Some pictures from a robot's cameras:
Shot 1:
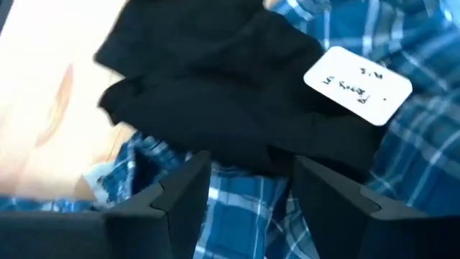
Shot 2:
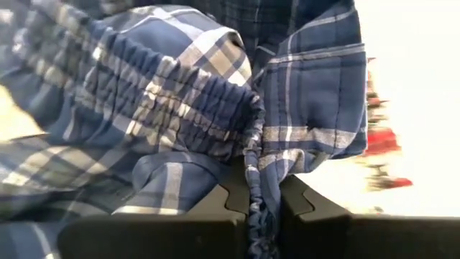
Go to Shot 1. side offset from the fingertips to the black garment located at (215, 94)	0.02 m to the left.
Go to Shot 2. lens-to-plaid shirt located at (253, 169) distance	0.08 m.
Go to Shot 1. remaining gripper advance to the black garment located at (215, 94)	0.07 m.
